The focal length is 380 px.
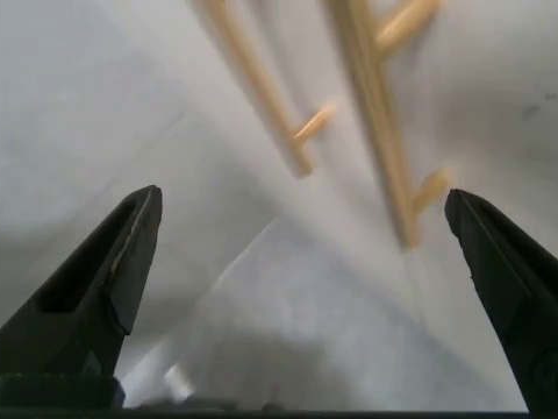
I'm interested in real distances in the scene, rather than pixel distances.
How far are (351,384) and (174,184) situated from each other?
0.469 metres

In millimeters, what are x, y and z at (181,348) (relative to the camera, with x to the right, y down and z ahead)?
(-214, 306, 839)

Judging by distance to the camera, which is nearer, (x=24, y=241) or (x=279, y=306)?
(x=24, y=241)

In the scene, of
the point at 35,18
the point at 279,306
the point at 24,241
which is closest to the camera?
the point at 35,18

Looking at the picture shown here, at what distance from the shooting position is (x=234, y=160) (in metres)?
0.704

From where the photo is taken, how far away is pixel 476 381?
0.606 m

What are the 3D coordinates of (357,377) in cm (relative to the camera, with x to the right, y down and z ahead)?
(13.9, 29.7, 67.3)

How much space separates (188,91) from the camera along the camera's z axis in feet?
1.801

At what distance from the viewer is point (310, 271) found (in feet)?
2.621

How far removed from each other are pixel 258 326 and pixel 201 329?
139 mm

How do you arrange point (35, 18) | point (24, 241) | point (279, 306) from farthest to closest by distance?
point (279, 306) → point (24, 241) → point (35, 18)

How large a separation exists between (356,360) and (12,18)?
2.296 feet

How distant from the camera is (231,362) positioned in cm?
77.8

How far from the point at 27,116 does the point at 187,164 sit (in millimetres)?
243

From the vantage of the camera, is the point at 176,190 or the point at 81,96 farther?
the point at 176,190

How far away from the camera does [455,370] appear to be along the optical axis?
24.47 inches

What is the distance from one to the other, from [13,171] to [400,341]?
656 millimetres

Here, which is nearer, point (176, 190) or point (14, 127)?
point (14, 127)

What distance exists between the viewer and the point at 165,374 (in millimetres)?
828

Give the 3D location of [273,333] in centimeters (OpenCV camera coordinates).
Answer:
(-1.1, 24.9, 77.0)

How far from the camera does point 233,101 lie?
40.5 centimetres

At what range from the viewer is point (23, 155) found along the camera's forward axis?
0.498 m

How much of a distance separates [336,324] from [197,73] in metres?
0.523
